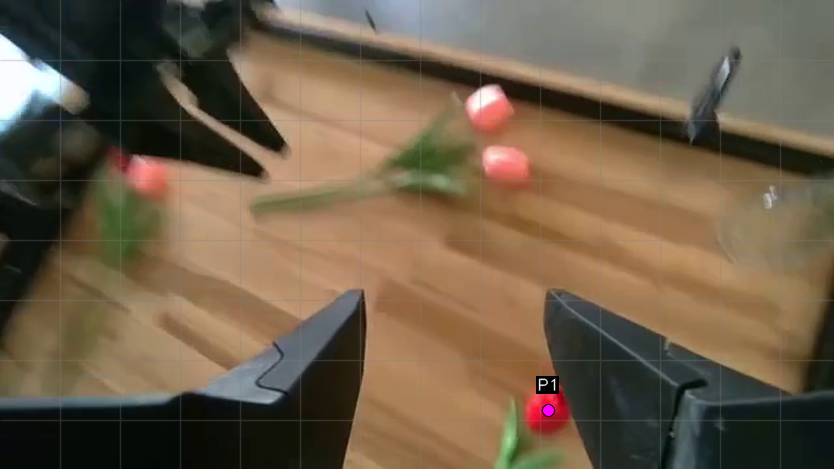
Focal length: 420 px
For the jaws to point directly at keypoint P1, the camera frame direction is down.
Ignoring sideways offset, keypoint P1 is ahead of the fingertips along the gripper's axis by 187 millimetres.
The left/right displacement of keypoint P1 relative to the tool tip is 93 millimetres to the right.
